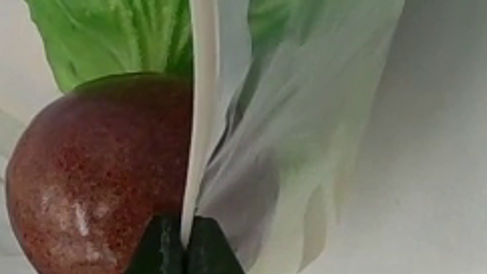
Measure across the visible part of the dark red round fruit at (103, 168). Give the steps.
True span ~ 5.2 cm
Endpoints: (24, 254), (186, 80)
Apparent span = sqrt((186 - 24)**2 + (254 - 80)**2) = 238 px
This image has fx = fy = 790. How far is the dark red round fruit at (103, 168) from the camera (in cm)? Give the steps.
Distance = focal length * true span / apparent span = 790 * 5.2 / 238 = 17.3 cm
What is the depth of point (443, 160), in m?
0.309
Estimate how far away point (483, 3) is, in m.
0.295
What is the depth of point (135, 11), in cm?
18.7
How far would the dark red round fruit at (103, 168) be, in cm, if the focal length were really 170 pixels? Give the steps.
Distance = focal length * true span / apparent span = 170 * 5.2 / 238 = 3.7 cm
